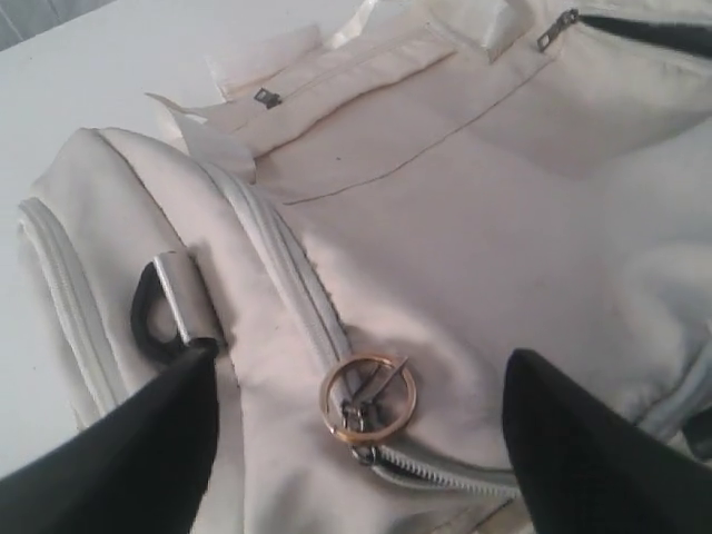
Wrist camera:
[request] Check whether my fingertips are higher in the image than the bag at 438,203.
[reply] No.
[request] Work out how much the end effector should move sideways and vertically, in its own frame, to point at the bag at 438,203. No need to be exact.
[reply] Shift 5 centimetres to the right and 3 centimetres down.
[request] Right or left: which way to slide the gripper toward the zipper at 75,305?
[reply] From what I can see, left.
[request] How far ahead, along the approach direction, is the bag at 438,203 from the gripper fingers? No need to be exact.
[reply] Approximately 24 centimetres.
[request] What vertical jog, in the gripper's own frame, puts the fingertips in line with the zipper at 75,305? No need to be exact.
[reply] It's 2 centimetres down.
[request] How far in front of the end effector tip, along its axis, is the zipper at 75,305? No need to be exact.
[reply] 8 centimetres along the approach axis.
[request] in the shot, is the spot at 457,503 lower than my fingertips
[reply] Yes.
